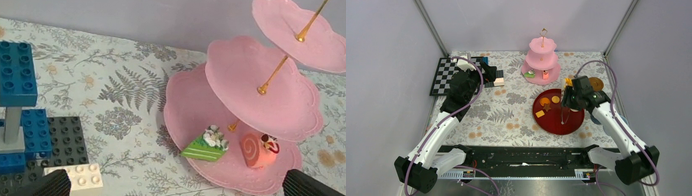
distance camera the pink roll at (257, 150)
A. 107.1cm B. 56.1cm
B
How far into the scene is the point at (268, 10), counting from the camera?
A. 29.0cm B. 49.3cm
B
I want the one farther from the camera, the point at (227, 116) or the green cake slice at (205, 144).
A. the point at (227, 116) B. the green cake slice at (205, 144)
A
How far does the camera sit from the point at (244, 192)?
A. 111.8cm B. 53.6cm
B
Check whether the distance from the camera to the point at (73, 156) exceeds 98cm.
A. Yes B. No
B
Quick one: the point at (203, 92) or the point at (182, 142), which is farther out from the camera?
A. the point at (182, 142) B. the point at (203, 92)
B
